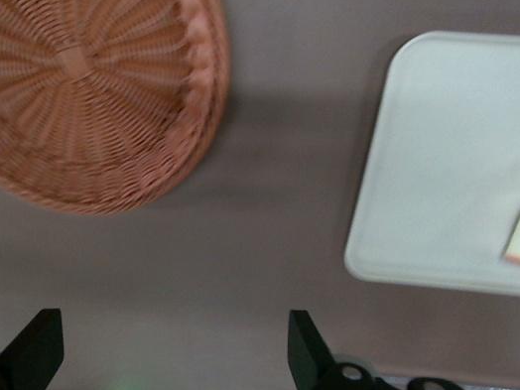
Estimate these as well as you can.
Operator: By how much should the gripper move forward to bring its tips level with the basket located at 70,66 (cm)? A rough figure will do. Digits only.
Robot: 24
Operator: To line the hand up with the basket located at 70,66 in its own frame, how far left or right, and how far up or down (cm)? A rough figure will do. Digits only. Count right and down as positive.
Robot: [-12, -14]
